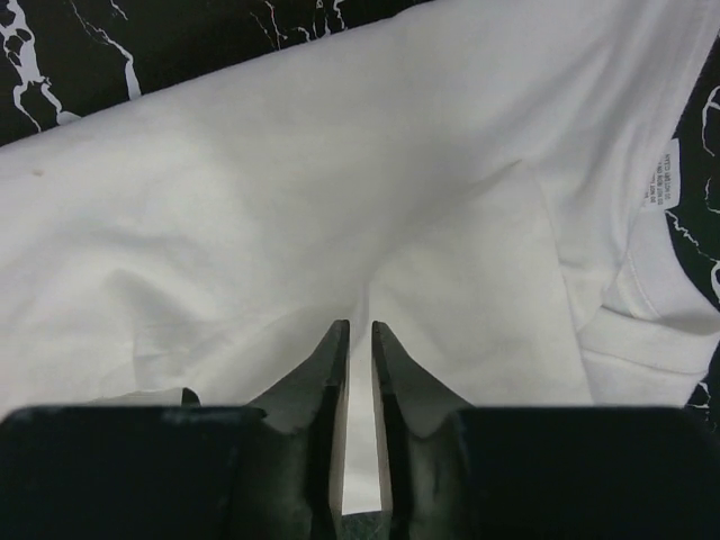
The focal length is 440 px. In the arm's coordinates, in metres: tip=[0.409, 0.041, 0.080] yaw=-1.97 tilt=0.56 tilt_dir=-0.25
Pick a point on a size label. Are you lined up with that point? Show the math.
Size label: at (664, 191)
Where the gripper would land: (373, 274)
Gap right in the image: about 0.129 m
Gap up in the image: about 0.038 m
Image right, in the arm's axes = (cos(yaw), sin(yaw)) = (cos(-1.97), sin(-1.97)) = (-0.389, -0.921)
Image up, in the arm's axes = (-sin(yaw), cos(yaw)) = (0.921, -0.389)
Move = gap right * image right + gap up * image up = 0.129 * (-0.389, -0.921) + 0.038 * (0.921, -0.389) = (-0.015, -0.134) m
Goal = tip + move = (0.409, 0.041) + (-0.015, -0.134) = (0.394, -0.093) m
Length of the move = sqrt((-0.015)^2 + (-0.134)^2) = 0.135 m
Lined up (within 0.02 m)? 0.135 >= 0.02, so no
